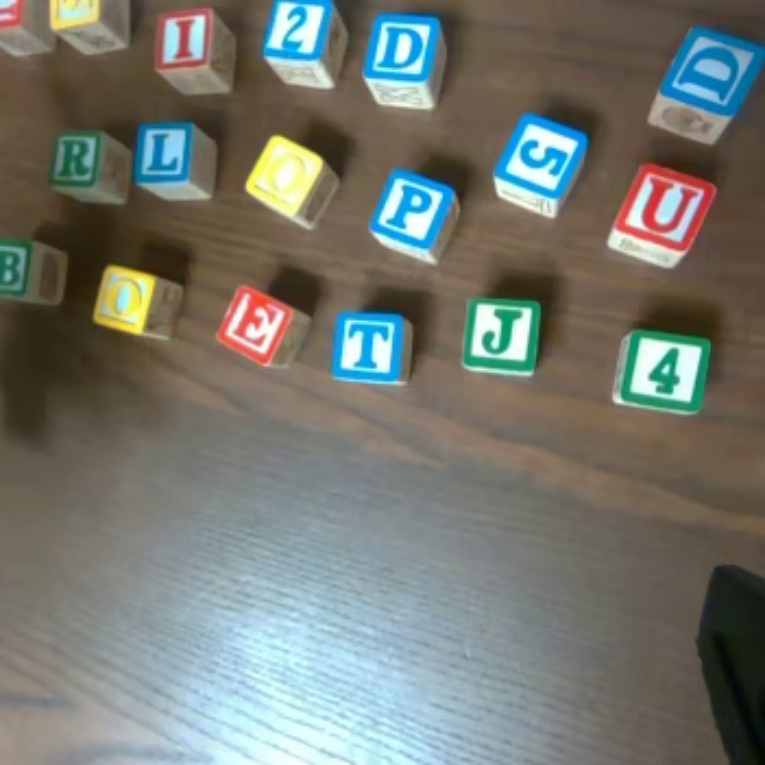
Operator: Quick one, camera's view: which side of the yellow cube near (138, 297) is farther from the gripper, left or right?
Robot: left
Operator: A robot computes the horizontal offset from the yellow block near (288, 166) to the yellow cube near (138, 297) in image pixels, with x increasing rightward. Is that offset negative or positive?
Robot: negative
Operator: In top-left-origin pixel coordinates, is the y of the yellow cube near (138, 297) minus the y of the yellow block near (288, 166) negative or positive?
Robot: positive
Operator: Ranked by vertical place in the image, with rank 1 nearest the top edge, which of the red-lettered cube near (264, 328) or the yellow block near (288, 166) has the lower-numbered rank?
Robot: the yellow block
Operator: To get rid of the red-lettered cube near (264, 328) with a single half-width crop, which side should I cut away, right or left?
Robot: left
